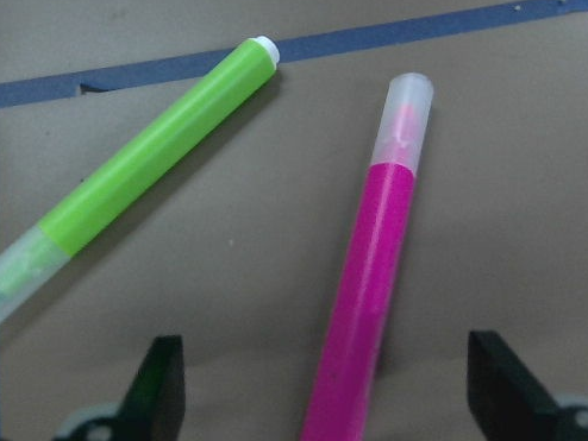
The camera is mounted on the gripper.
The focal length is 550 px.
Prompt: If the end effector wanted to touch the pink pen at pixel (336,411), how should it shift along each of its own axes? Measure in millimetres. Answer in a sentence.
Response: That's 3 millimeters right, 12 millimeters down and 9 millimeters back.

